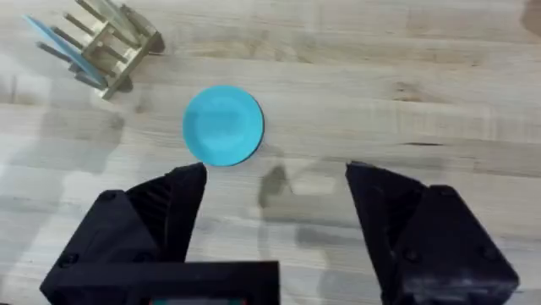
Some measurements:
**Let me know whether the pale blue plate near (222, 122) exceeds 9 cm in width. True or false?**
True

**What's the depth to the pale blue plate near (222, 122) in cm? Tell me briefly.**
The camera is 43.6 cm from the pale blue plate near (222, 122).

